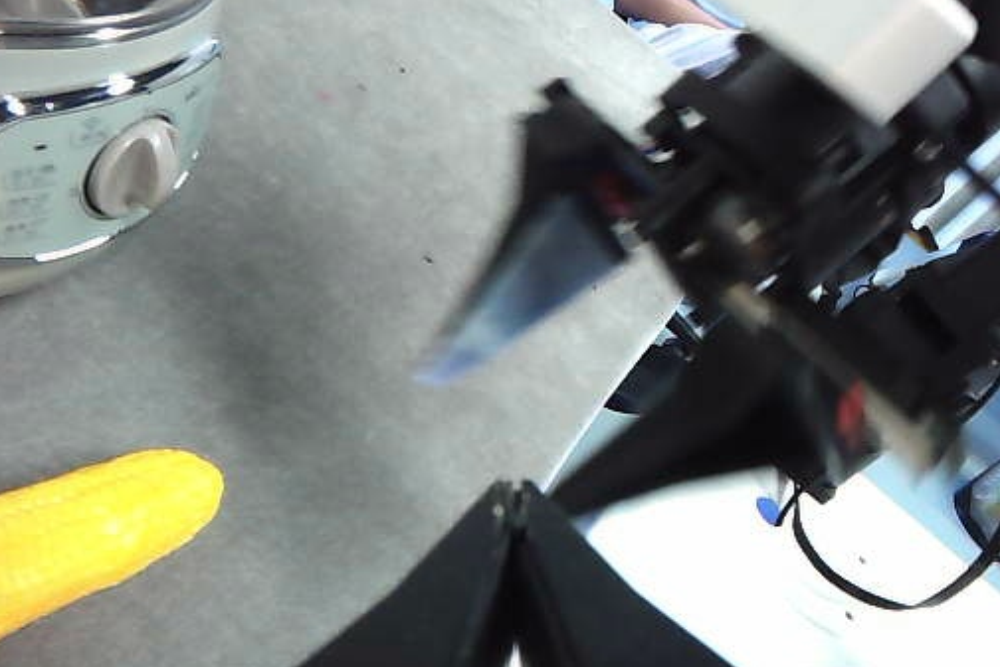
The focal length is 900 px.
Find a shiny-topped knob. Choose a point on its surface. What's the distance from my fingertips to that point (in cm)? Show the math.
Where the fingertips would meet: at (519, 545), depth ≈ 12.3 cm
Shiny-topped knob: at (133, 175), depth ≈ 31.4 cm
Forward = object depth - fingertip depth = 31.4 - 12.3 = 19.1 cm
Right of the fingertips ≈ -13.3 cm
Down from the fingertips ≈ -8.4 cm
Straight-line distance = √(forward² + right² + down²) = √(19.1² + (-13.3)² + (-8.4)²) = 24.7 cm
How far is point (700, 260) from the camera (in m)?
0.255
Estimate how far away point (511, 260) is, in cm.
28.8
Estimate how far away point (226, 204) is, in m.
0.449
